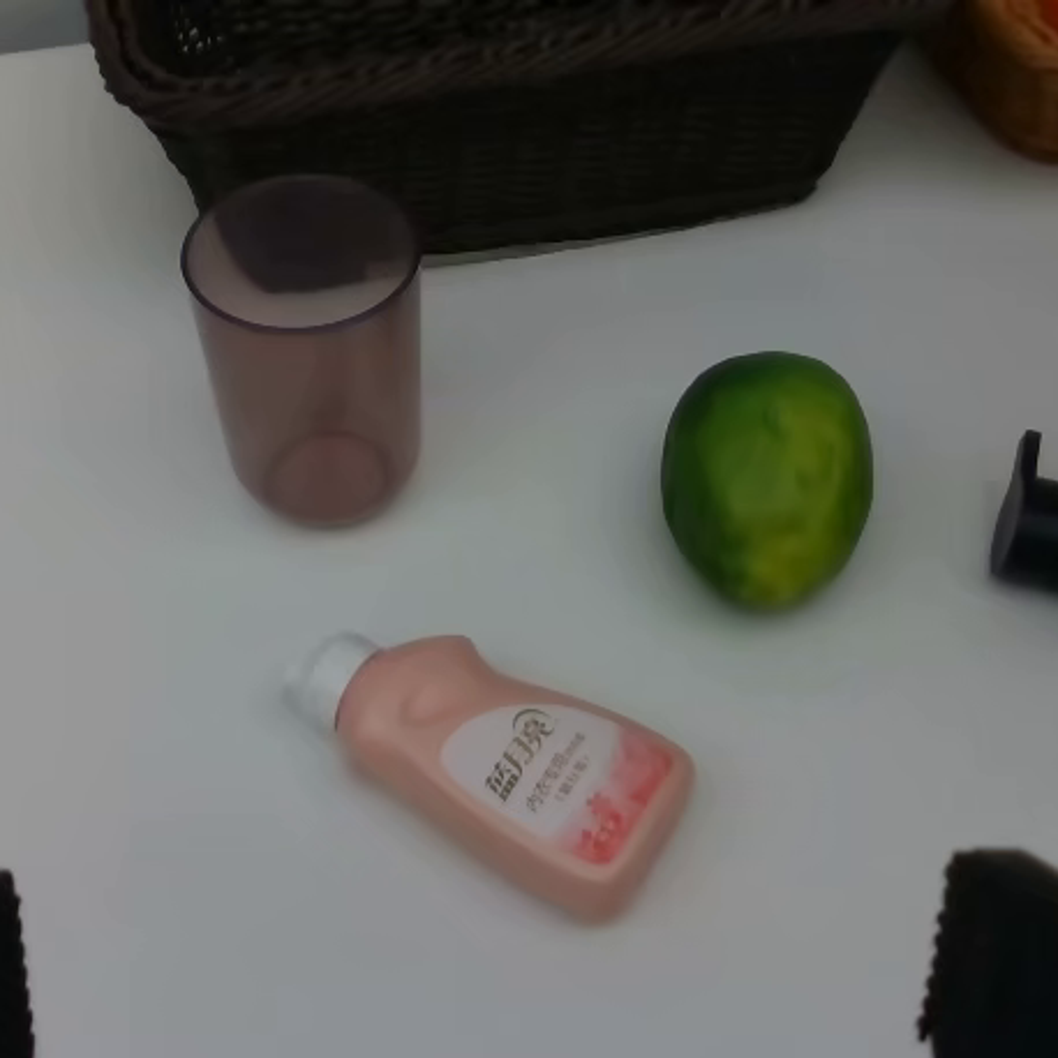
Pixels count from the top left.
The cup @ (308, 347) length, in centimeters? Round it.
11 centimeters
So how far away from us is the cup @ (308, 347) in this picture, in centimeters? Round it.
39 centimeters
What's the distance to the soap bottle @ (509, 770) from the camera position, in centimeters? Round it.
38 centimeters
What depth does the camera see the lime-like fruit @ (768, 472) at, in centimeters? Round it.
41 centimeters
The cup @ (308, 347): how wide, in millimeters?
63 millimeters
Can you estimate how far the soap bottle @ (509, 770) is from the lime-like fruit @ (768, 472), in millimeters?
117 millimeters
